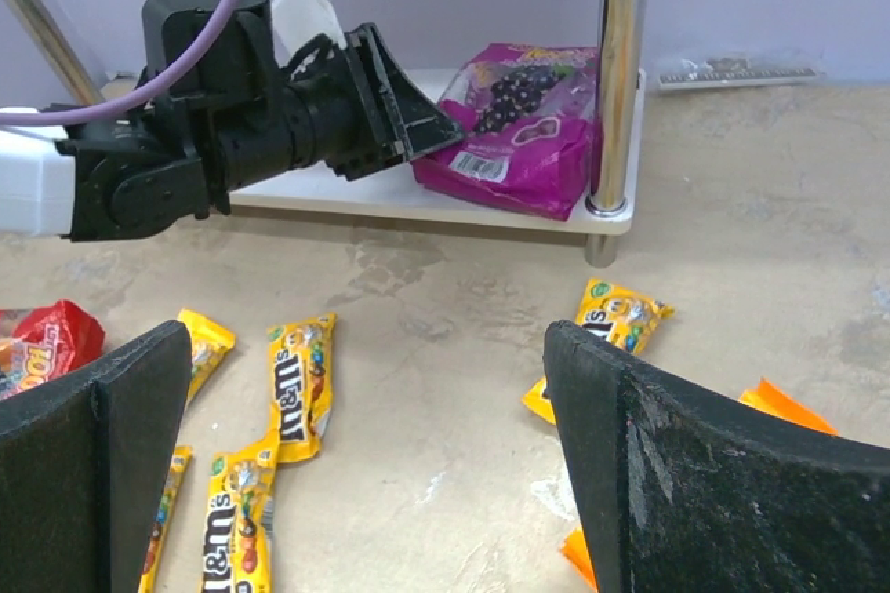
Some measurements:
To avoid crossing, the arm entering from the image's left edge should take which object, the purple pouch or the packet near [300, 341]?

The packet.

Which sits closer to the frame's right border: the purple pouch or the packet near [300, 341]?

The purple pouch.

